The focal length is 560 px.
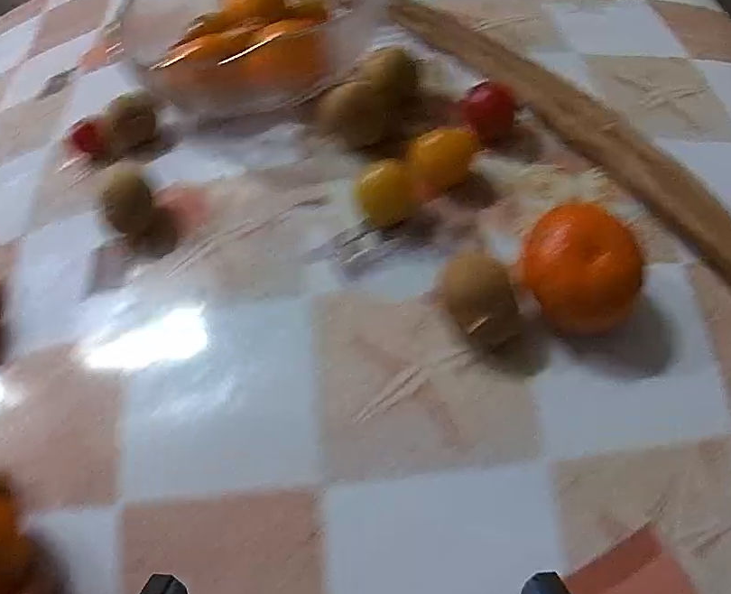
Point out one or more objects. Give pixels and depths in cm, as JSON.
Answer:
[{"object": "kiwi", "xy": [480, 294], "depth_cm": 15.3}, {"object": "long wooden strip", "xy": [709, 221], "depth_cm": 17.2}]

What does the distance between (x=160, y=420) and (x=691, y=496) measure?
0.168m

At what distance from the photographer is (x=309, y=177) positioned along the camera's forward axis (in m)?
0.212

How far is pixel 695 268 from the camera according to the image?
0.176 m

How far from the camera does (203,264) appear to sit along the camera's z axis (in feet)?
0.645

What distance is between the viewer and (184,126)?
24.0cm

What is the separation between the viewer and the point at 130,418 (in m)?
0.169

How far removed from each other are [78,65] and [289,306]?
0.803 ft

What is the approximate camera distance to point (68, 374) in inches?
7.12

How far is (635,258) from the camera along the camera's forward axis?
5.78 inches

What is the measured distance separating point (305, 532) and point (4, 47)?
16.88 inches

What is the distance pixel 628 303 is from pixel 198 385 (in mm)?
135

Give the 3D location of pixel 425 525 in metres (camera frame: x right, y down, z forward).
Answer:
(0.017, 0.062, 0.142)

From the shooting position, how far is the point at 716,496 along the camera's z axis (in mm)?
135

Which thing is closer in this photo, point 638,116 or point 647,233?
point 647,233

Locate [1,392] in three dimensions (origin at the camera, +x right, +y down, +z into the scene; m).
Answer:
(-0.142, 0.029, 0.182)

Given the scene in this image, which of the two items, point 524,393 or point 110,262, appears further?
point 110,262

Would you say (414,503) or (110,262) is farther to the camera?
(110,262)
